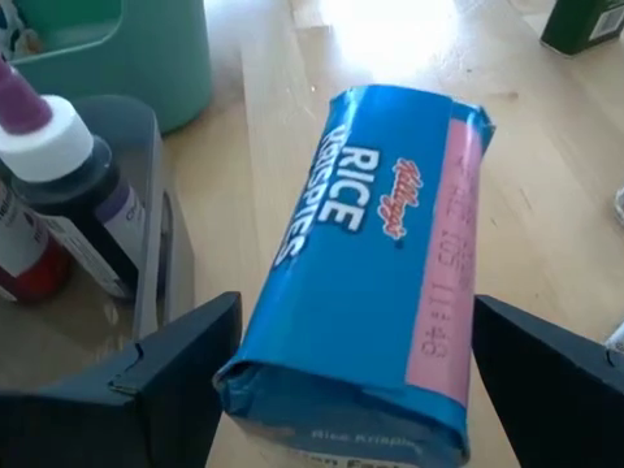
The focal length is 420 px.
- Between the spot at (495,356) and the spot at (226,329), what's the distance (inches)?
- They're about 2.3 inches apart.
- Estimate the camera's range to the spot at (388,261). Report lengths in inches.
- I'd say 2.7 inches.
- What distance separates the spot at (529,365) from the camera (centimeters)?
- Somewhere near 7.9 centimeters.
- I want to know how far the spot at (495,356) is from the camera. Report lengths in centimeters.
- About 9.1 centimeters.
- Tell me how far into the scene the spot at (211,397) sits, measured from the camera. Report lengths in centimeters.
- About 8.5 centimeters.
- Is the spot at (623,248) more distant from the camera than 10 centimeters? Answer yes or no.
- yes
